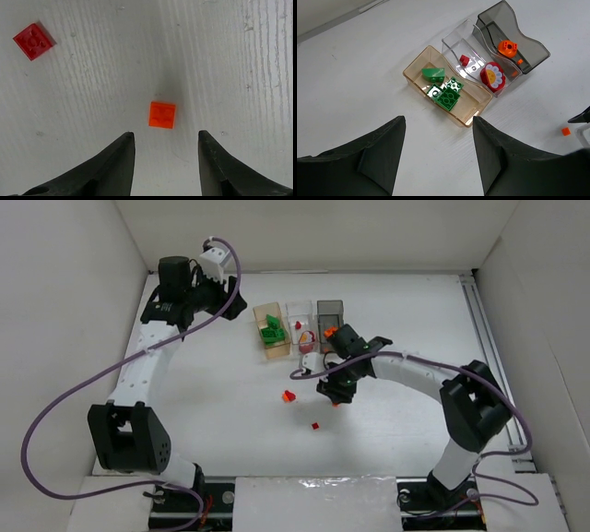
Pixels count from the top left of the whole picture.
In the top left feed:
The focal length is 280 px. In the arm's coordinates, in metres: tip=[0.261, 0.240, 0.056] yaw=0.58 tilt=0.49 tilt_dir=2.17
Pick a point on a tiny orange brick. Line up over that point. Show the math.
Tiny orange brick: at (162, 114)
Where the gripper would land: (168, 115)
Gap right in the image ~ -0.004 m
Gap up in the image ~ 0.000 m
Image right, in the arm's axes = (cos(yaw), sin(yaw)) = (cos(0.58), sin(0.58)) = (0.836, 0.548)
Image up, in the arm's axes = (-sin(yaw), cos(yaw)) = (-0.548, 0.836)
Move = gap right * image right + gap up * image up = -0.004 * (0.836, 0.548) + 0.000 * (-0.548, 0.836) = (-0.003, -0.002) m
New position = tip + move = (0.261, 0.240) + (-0.003, -0.002) = (0.258, 0.238) m
Length of the move = sqrt((-0.003)**2 + (-0.002)**2) = 0.004 m
Lined up already (within 0.02 m)? 0.004 < 0.02, so yes
